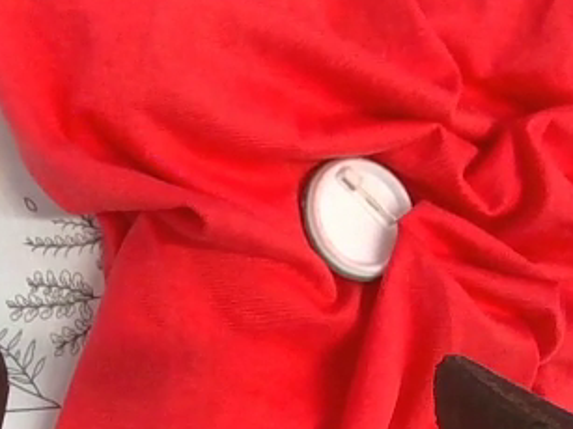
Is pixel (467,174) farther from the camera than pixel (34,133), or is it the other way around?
When pixel (467,174) and pixel (34,133) are compared by camera distance, the farther is pixel (467,174).
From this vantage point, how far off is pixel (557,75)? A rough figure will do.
From where the picture was taken, pixel (557,75) is about 27 cm away.
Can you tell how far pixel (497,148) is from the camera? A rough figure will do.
The camera is separated from pixel (497,148) by 26 cm.
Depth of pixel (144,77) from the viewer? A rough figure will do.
From where the picture was taken, pixel (144,77) is about 20 cm away.
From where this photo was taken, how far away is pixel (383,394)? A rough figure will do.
Measured from the camera, pixel (383,394) is 23 cm away.
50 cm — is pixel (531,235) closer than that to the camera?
Yes
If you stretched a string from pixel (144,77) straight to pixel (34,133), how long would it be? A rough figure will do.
The segment joining pixel (144,77) and pixel (34,133) has a length of 3 cm.
